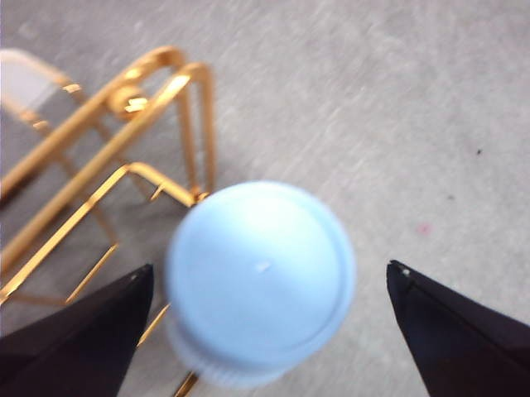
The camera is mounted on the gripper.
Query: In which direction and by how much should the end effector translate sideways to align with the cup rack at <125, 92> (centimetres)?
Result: Left 6.5 centimetres.
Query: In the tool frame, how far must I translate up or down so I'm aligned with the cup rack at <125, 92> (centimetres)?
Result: Up 5.7 centimetres.
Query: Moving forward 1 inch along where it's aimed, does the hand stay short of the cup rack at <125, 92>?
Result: Yep.
